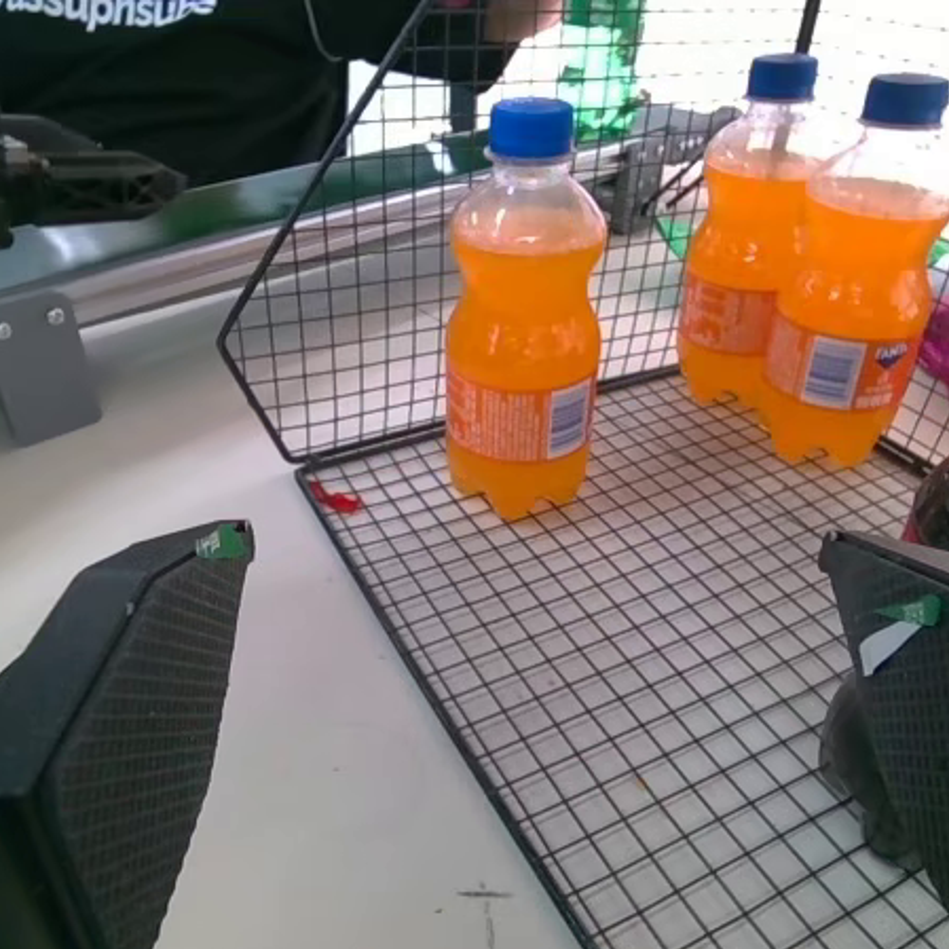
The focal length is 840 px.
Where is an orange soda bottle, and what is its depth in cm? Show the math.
Location: (766, 157)
Edge pixels: (693, 397), (801, 56)
Size in pixels = sqrt((801 - 693)^2 + (397 - 56)^2) = 358 px
True size: about 15.6 cm
Distance = focal length * true size / size in pixels = 840 * 15.6 / 358 = 36.6 cm
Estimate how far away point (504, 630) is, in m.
0.30
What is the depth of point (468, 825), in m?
0.24
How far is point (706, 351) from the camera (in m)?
0.41
